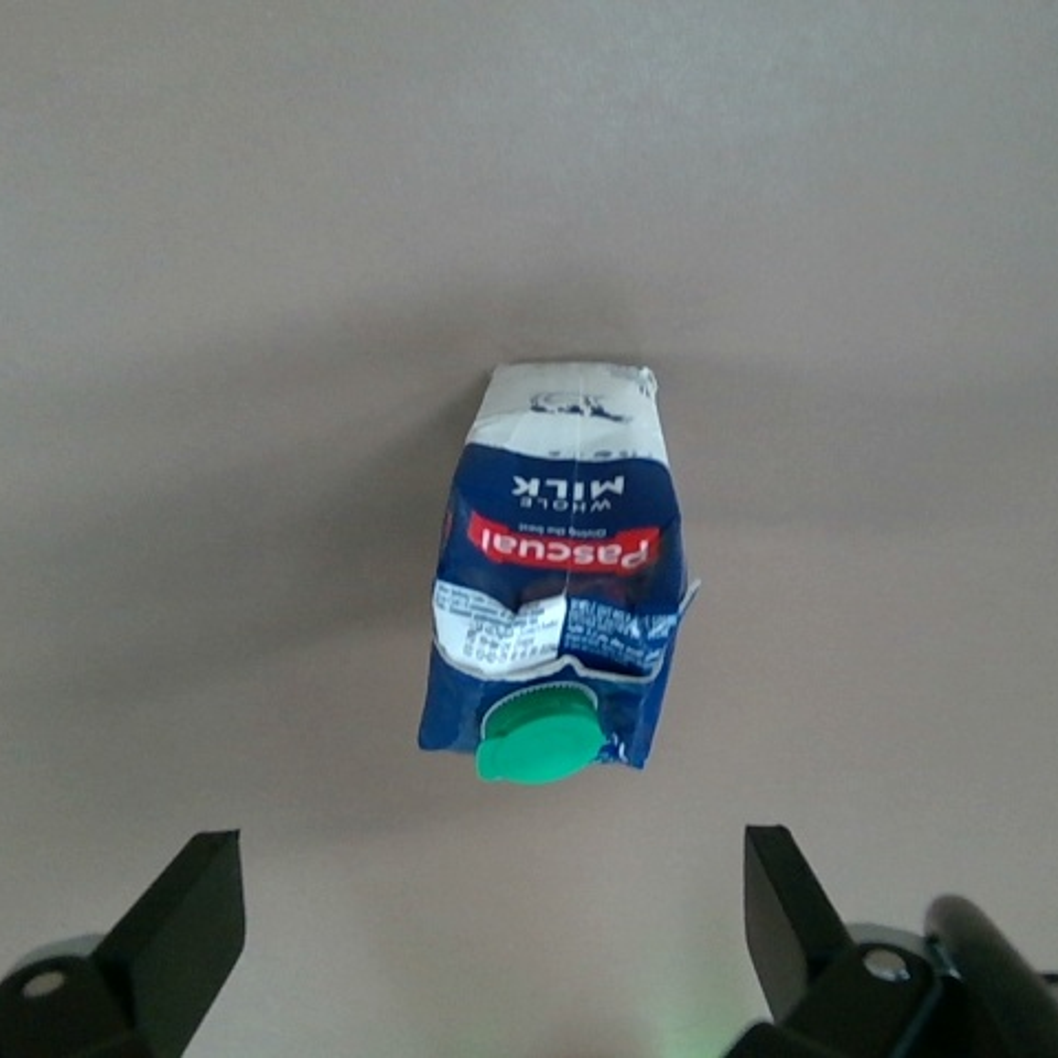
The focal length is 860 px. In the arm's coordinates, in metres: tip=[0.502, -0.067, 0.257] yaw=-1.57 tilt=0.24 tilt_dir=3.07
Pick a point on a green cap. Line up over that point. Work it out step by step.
Green cap: pixel (541, 737)
Spot straight below the gripper: (508, 686)
Gap right in the image ≈ 0.008 m
Gap up in the image ≈ -0.018 m
Image right, in the arm's axes = (cos(yaw), sin(yaw)) = (cos(-1.57), sin(-1.57)) = (0.001, -1.000)
Image up, in the arm's axes = (-sin(yaw), cos(yaw)) = (1.000, 0.001)
Move = gap right * image right + gap up * image up = 0.008 * (0.001, -1.000) + (-0.018) * (1.000, 0.001) = (-0.018, -0.008) m
New position = tip + move = (0.502, -0.067) + (-0.018, -0.008) = (0.484, -0.075) m
Distance to move = sqrt((-0.018)^2 + (-0.008)^2) = 0.01970 m
Lined up before the move (within 0.02 m)? 0.01970 < 0.02, so yes
